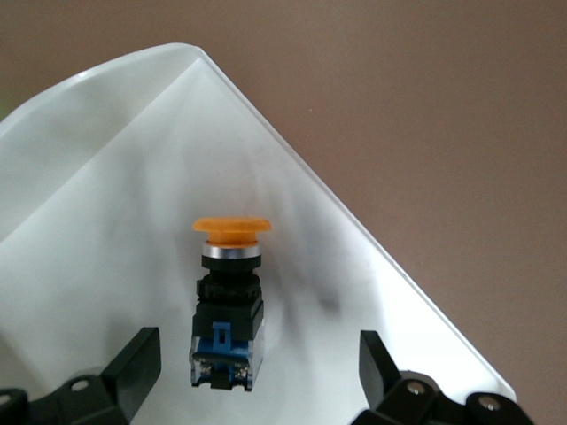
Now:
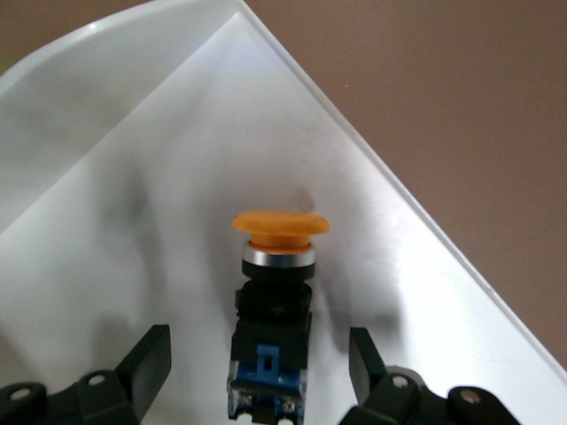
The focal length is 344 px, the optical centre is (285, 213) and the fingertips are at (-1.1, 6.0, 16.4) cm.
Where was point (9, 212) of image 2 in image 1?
[6, 226]
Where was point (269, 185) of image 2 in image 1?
[227, 196]
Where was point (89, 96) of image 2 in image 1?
[76, 131]
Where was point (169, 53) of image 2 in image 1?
[141, 94]
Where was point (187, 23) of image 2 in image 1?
[155, 70]
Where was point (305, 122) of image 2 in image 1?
[255, 145]
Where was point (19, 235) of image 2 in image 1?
[14, 245]
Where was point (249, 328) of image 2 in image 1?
[207, 309]
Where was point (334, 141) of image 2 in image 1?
[279, 159]
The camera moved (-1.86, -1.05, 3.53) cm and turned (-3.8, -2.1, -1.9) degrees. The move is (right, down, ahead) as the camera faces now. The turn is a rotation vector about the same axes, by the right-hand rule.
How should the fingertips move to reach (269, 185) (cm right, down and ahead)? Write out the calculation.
Match in image 1: (227, 196)
Lens distortion: small
Without the rotation = (227, 196) rotated by (3.8, 2.1, 1.9) degrees = (241, 171)
Shift in x = 241 - 269 = -28 px
Pixels from centre = 241 - 285 = -44 px
Depth = (focal length × move right - pixels from centre × move ahead) / shift = (344 × (-1.86) - (-44) × 3.53) / (-28) = (-639.84 - (-155.32)) / (-28) = -484.52 / (-28) = 17.3 cm
Right of the camera = (x - centre x) × depth / focal length = (269 - 285) × 17.3 / 344 = -0.8 cm
Down from the camera = (y - centre y) × depth / focal length = (185 - 213) × 17.3 / 344 = -1.4 cm
From the fingertips = (right, down, depth) - fingertips = (-0.8, -1.4, 17.3) - (-1.1, 6.0, 16.4) = (0.3, -7.4, 0.9) cm
Is that point where the fingertips would close? no
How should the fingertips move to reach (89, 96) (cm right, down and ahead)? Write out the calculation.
Match in image 1: (76, 131)
Lens distortion: small
Without the rotation = (76, 131) rotated by (3.8, 2.1, 1.9) degrees = (92, 102)
Shift in y = 102 - 96 = 6 px, too small to triangulate
Depth ≈ 14.5 cm
Right of the camera ≈ -8.4 cm
Down from the camera ≈ -5.0 cm
From the fingertips = (right, down, depth) - fingertips = (-8.4, -5.0, 14.5) - (-1.1, 6.0, 16.4) = (-7.3, -11.0, -1.9) cm
Is that point where the fingertips would close? no
